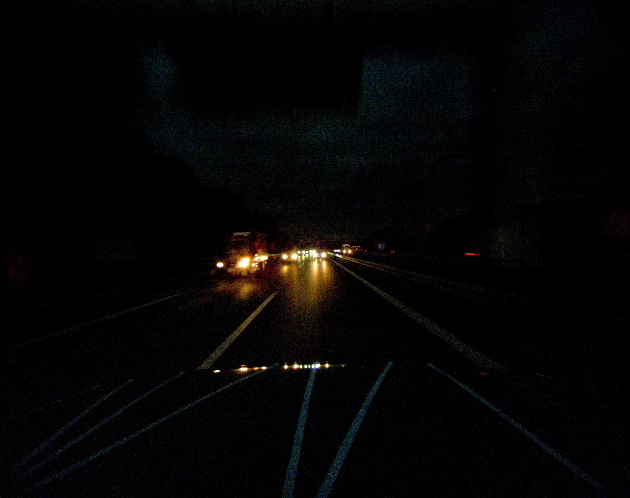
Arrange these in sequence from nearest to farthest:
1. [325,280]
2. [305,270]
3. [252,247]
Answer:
[325,280] < [252,247] < [305,270]

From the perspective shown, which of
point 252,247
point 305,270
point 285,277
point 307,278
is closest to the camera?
point 307,278

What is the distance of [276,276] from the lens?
562 inches

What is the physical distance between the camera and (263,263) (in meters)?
17.4

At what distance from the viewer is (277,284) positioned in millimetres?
10871

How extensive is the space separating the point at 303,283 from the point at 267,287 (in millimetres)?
1760

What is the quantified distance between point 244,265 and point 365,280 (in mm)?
7243

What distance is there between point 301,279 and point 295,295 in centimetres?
448

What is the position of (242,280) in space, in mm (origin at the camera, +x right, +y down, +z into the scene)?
(-4196, 1675, 12628)

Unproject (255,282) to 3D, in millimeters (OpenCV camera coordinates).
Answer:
(-3246, 1644, 11898)

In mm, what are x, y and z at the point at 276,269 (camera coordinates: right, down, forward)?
(-3418, 1531, 19024)

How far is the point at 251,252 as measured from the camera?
14281 mm

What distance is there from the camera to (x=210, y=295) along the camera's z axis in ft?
28.2

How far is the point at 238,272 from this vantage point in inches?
519

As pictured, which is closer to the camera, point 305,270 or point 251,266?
point 251,266

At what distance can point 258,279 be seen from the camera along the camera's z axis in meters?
13.0

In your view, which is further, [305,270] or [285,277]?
[305,270]

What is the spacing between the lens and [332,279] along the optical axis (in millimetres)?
12063

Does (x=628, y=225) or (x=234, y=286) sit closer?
(x=234, y=286)

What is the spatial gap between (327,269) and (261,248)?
5530mm

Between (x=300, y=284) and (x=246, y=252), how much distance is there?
6207mm

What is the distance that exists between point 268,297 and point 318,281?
4050 millimetres

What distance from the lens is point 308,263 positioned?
83.7ft
